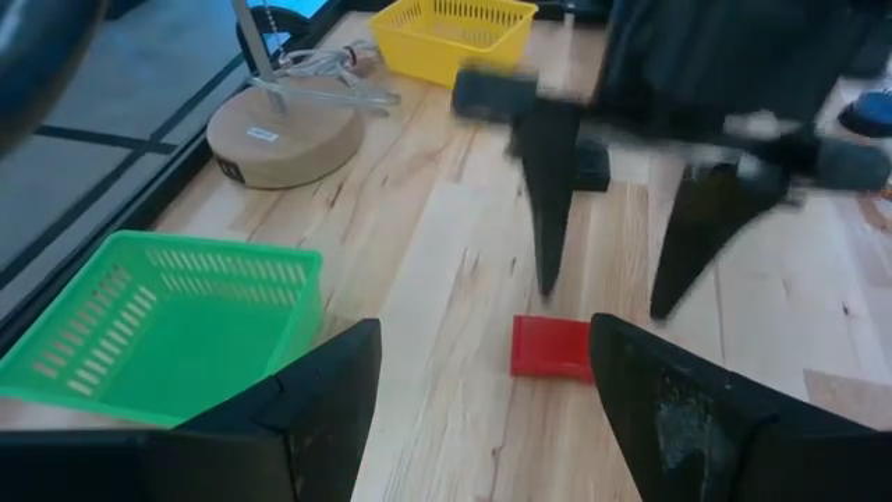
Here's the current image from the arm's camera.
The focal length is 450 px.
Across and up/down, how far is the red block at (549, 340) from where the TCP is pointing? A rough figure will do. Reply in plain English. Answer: It needs 50 millimeters right and 87 millimeters down.
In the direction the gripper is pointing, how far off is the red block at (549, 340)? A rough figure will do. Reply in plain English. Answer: Still 143 millimeters.
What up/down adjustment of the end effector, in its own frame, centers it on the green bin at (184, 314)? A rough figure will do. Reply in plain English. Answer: It's 93 millimeters down.
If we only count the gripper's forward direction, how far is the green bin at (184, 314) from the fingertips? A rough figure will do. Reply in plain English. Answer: Estimated 189 millimeters.
